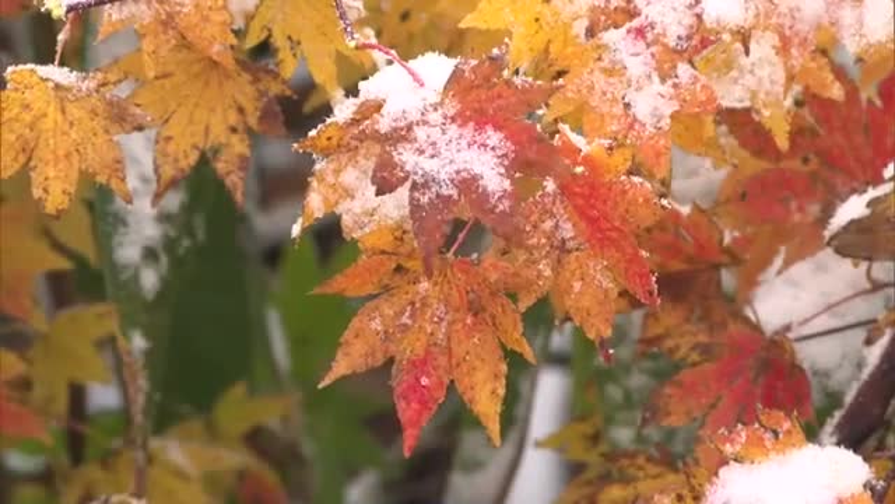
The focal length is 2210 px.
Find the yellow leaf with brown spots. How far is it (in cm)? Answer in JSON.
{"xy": [430, 338], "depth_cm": 62.9}
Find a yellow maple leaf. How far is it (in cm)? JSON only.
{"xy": [203, 112], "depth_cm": 69.7}
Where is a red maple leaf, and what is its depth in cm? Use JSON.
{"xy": [611, 217], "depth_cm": 61.7}
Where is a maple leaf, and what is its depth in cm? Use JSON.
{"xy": [445, 143], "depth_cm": 60.2}
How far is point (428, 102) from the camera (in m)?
0.613
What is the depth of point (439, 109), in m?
0.610
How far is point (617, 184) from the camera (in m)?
0.618
